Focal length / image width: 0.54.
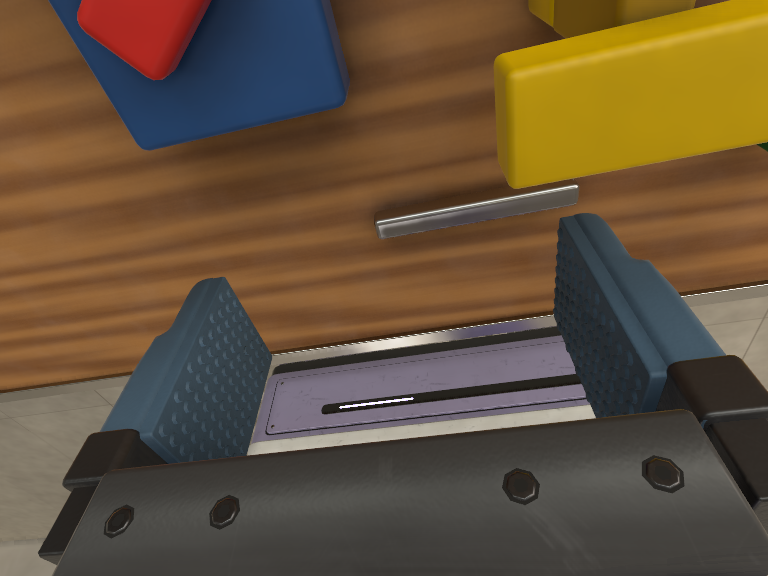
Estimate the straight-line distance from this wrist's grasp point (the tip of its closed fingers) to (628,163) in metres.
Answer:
0.122

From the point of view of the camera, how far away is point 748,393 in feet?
0.214

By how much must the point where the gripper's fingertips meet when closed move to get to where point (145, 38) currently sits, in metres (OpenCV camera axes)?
(-0.136, -0.141, 0.106)

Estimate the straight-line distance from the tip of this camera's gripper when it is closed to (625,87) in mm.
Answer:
119

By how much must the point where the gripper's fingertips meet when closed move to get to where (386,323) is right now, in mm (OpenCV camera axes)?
(-1, 39, 369)

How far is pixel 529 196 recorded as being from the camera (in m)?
0.366

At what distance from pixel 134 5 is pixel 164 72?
0.112ft

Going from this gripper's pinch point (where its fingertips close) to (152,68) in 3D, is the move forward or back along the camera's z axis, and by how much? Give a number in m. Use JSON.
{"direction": "forward", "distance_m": 0.116}

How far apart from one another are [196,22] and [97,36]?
0.177 ft

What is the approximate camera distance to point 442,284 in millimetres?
460

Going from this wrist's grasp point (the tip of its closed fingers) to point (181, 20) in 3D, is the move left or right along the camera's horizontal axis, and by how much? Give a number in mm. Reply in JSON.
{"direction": "left", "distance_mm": 114}

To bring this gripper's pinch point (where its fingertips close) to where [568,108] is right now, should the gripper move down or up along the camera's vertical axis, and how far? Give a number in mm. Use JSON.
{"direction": "up", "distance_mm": 71}

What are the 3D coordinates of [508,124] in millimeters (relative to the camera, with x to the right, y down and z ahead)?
(50, -65, 170)

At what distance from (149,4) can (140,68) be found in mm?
36

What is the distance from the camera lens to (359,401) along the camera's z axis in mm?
582

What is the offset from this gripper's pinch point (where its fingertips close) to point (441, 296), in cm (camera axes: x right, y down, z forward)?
(6.0, 0.7, 34.0)

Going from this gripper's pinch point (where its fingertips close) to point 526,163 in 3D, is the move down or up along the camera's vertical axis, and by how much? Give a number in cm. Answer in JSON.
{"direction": "up", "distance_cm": 5.5}

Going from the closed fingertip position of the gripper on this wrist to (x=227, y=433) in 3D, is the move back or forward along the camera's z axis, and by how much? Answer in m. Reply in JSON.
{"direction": "back", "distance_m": 0.017}

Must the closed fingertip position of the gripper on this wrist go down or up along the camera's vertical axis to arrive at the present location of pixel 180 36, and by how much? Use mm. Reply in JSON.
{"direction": "up", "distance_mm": 144}

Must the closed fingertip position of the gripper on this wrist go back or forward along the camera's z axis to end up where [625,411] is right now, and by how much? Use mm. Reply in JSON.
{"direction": "back", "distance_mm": 44}
